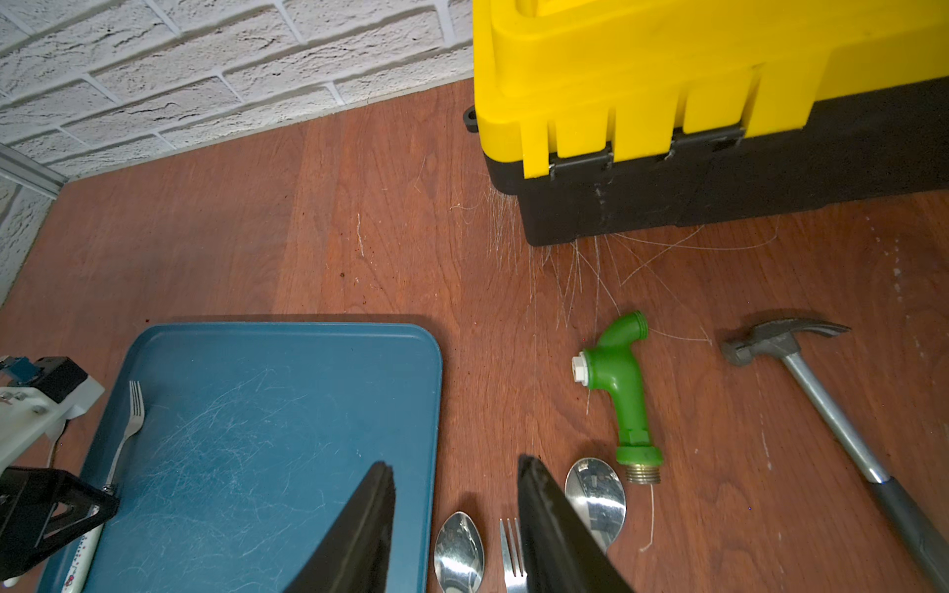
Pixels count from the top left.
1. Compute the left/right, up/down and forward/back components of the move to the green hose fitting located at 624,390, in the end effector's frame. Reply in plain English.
The gripper should go 0.107 m to the right, 0.063 m down and 0.106 m forward.
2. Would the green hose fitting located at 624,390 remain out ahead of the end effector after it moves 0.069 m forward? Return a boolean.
True
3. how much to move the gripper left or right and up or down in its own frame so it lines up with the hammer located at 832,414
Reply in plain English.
The sideways and vertical offset from the gripper's axis to the hammer located at 832,414 is 0.219 m to the right and 0.060 m down.
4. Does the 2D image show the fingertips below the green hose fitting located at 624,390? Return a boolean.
True.
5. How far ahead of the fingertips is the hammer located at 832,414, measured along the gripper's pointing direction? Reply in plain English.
About 0.085 m, forward only.
